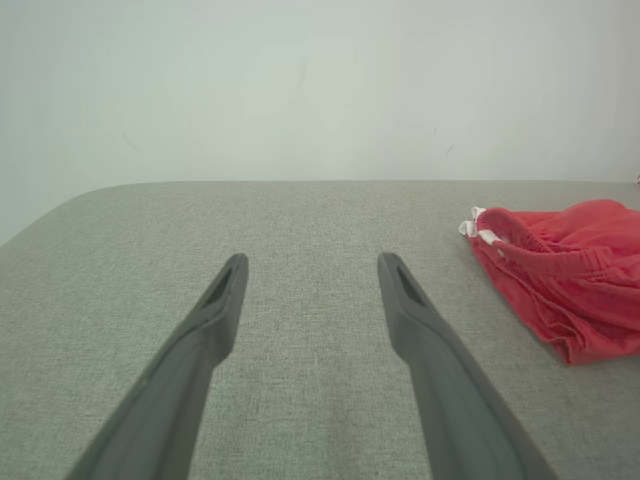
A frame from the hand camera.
> closest to cam between the spot at 301,168 and the garment at 601,279? Tell me briefly.
Closer: the garment at 601,279
> Any idea how far the spot at 301,168 is from the garment at 601,279? (Unit: mm) Tell me briefly.
Somewhere around 518 mm.
> Does the spot at 151,234 lie beyond 100 mm of the camera?
Yes.
> Does the gap between the lens and the spot at 460,250 exceed 500 mm?
No.
> Distance from camera to the spot at 117,145: does it exceed 300 mm?
Yes.
> Estimate how far the spot at 151,234 lies from the spot at 117,145 in the physical scene. (Unit: mm) Tell me briefly.
Just about 379 mm.
> Estimate the camera's range to the spot at 20,241. (Unit: mm) Tell me briefly.
Approximately 332 mm.
> depth of the spot at 615,243
(Unit: mm) Answer in a sentence.
It's about 223 mm away.
